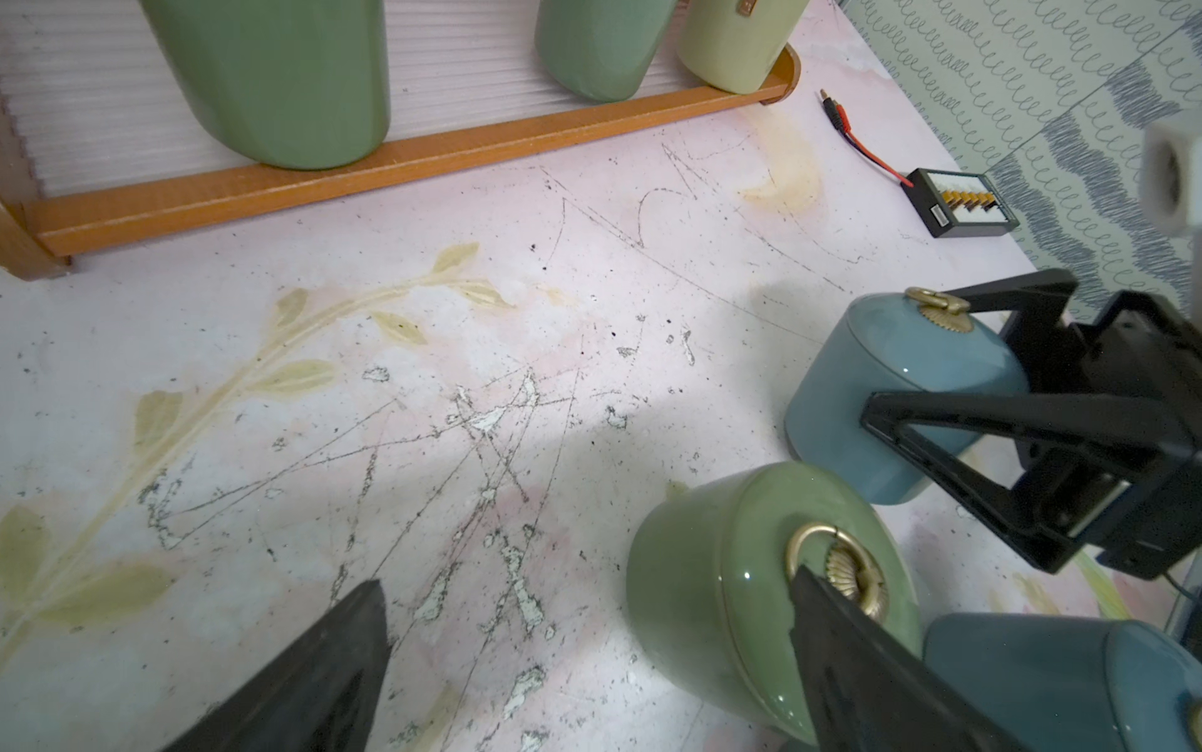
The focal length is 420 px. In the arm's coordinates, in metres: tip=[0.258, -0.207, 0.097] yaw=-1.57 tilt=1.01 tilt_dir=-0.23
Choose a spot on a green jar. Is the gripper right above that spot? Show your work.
Green jar: pixel (277, 66)
Going straight down, the gripper lands at: (519, 608)
Error right in the image: about -0.110 m
Error up in the image: about 0.150 m
Image right, in the arm's axes = (cos(yaw), sin(yaw)) = (cos(-1.57), sin(-1.57)) = (0.001, -1.000)
Image up, in the arm's axes = (-sin(yaw), cos(yaw)) = (1.000, 0.001)
Move = error right * image right + error up * image up = -0.110 * (0.001, -1.000) + 0.150 * (1.000, 0.001) = (0.150, 0.110) m
New position = tip + move = (0.258, -0.207) + (0.150, 0.110) = (0.408, -0.097) m
Distance to move = sqrt(0.150^2 + 0.110^2) = 0.186 m
Lined up (within 0.02 m)? 0.186 >= 0.02, so no
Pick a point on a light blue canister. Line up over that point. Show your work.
Light blue canister: pixel (903, 343)
Going straight down, the gripper lands at: (519, 608)
Error right in the image: about 0.142 m
Error up in the image: about 0.093 m
Image right, in the arm's axes = (cos(yaw), sin(yaw)) = (cos(-1.57), sin(-1.57)) = (0.001, -1.000)
Image up, in the arm's axes = (-sin(yaw), cos(yaw)) = (1.000, 0.001)
Move = error right * image right + error up * image up = 0.142 * (0.001, -1.000) + 0.093 * (1.000, 0.001) = (0.093, -0.142) m
New position = tip + move = (0.258, -0.207) + (0.093, -0.142) = (0.351, -0.349) m
Distance to move = sqrt(0.093^2 + (-0.142)^2) = 0.170 m
Lined up before moving (within 0.02 m)? 0.170 >= 0.02, so no
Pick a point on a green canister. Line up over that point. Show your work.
Green canister: pixel (736, 32)
Going straight down, the gripper lands at: (519, 608)
Error right in the image: about 0.111 m
Error up in the image: about 0.333 m
Image right, in the arm's axes = (cos(yaw), sin(yaw)) = (cos(-1.57), sin(-1.57)) = (0.001, -1.000)
Image up, in the arm's axes = (-sin(yaw), cos(yaw)) = (1.000, 0.001)
Move = error right * image right + error up * image up = 0.111 * (0.001, -1.000) + 0.333 * (1.000, 0.001) = (0.333, -0.111) m
New position = tip + move = (0.258, -0.207) + (0.333, -0.111) = (0.591, -0.318) m
Distance to move = sqrt(0.333^2 + (-0.111)^2) = 0.351 m
Lined up before moving (within 0.02 m)? 0.351 >= 0.02, so no
